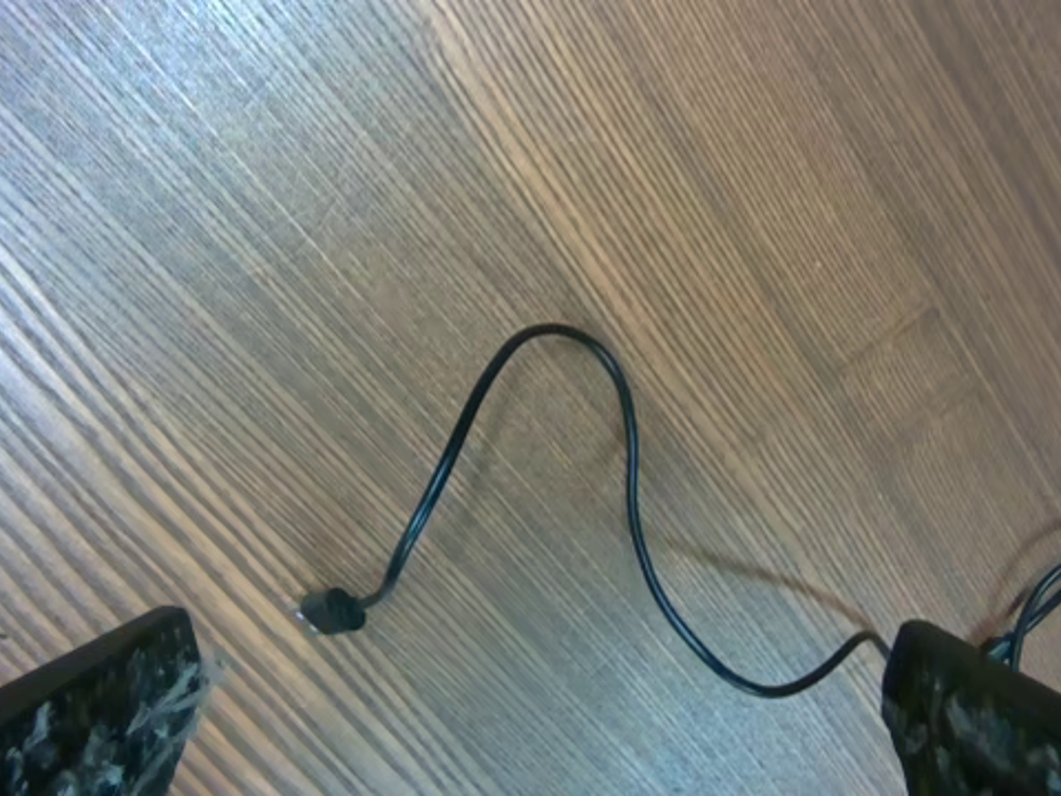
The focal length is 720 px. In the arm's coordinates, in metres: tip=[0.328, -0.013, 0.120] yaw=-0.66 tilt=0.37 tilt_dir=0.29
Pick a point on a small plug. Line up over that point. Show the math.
Small plug: at (332, 609)
Going straight down, the gripper lands at: (455, 444)
Error right in the image ≈ -0.039 m
Error up in the image ≈ -0.051 m
Image right, in the arm's axes = (cos(yaw), sin(yaw)) = (cos(-0.66), sin(-0.66)) = (0.790, -0.613)
Image up, in the arm's axes = (-sin(yaw), cos(yaw)) = (0.613, 0.790)
Move = error right × image right + error up × image up = -0.039 × (0.790, -0.613) + (-0.051) × (0.613, 0.790) = (-0.062, -0.016) m
Goal = tip + move = (0.328, -0.013) + (-0.062, -0.016) = (0.266, -0.029) m
Length of the move = √((-0.062)² + (-0.016)²) = 0.064 m
Lined up before moving (within 0.02 m)? 0.064 ≥ 0.02, so no
